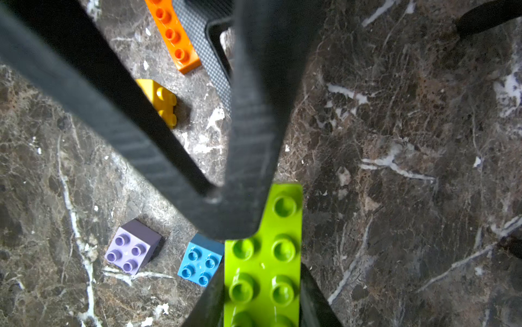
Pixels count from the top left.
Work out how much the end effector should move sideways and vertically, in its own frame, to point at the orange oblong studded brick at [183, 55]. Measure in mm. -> left by 63 millimetres, then up by 98 millimetres
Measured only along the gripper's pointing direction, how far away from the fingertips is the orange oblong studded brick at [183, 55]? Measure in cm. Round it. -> 11 centimetres
